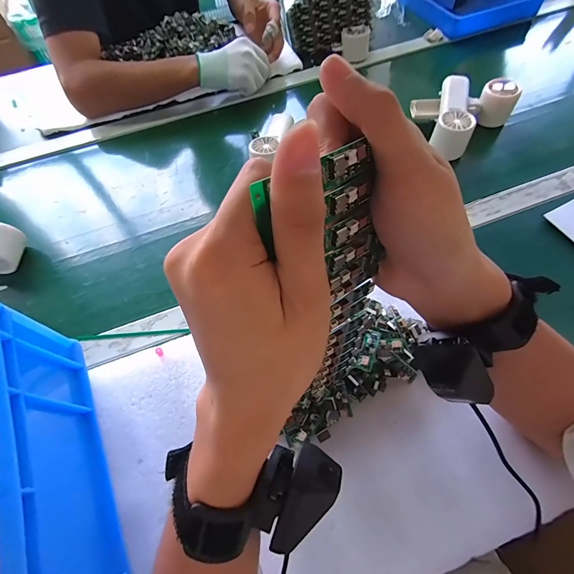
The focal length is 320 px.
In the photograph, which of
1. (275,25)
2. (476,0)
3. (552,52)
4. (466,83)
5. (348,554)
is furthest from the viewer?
(552,52)

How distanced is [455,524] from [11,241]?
634 mm

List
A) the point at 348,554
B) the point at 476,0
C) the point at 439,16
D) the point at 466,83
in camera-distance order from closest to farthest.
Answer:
the point at 348,554 → the point at 466,83 → the point at 439,16 → the point at 476,0

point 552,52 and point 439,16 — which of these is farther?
point 552,52

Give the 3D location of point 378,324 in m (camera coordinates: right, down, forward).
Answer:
(0.093, 0.038, 0.329)

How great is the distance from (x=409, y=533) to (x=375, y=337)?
0.570 ft

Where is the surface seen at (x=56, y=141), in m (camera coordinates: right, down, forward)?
(-0.461, -0.290, 0.646)

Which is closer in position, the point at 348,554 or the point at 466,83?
the point at 348,554

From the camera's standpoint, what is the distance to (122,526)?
287mm

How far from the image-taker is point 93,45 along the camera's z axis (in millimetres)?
597

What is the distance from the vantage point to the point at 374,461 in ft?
1.01

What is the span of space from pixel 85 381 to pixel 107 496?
0.12 m

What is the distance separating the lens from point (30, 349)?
29.0 centimetres

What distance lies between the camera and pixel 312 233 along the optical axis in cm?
11.5

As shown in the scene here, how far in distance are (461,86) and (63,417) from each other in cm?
73.8

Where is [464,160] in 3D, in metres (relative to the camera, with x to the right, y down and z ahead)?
(0.304, -0.218, 0.555)

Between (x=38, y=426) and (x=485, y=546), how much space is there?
39.5 cm

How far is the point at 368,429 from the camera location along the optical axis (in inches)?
12.37

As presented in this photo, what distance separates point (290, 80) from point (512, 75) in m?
1.15

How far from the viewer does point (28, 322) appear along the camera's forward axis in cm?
31.4

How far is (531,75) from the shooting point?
3.850 feet

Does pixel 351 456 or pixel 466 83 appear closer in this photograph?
pixel 351 456

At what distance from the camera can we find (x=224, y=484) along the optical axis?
160 mm
